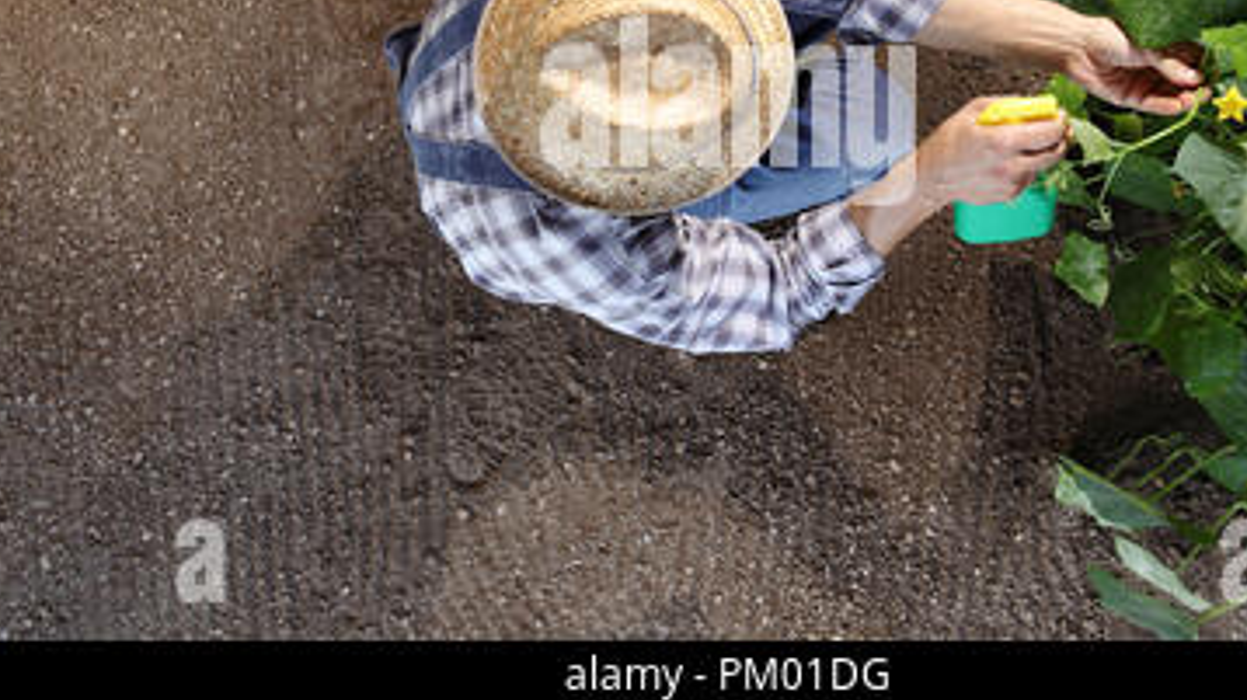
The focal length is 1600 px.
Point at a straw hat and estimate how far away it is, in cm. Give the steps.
Location: (635, 67)
Edge pixels: (475, 78), (792, 57)
Span in the image = √((792 − 475)² + (78 − 57)²) = 318 px
Physical span ≈ 29.7 cm
Distance from the camera = focal length × physical span ÷ span in the image = 1600 × 29.7 ÷ 318 = 149.4 cm
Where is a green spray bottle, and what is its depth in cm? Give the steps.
Location: (1025, 203)
Edge pixels: (1001, 242), (1032, 99)
Span in the image = √((1032 − 1001)² + (242 − 99)²) = 146 px
Physical span ≈ 19.5 cm
Distance from the camera = focal length × physical span ÷ span in the image = 1600 × 19.5 ÷ 146 = 213.7 cm
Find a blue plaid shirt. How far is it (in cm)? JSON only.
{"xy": [674, 252], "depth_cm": 178.3}
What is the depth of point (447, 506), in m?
2.540
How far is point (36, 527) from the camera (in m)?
2.591
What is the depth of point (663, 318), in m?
1.813
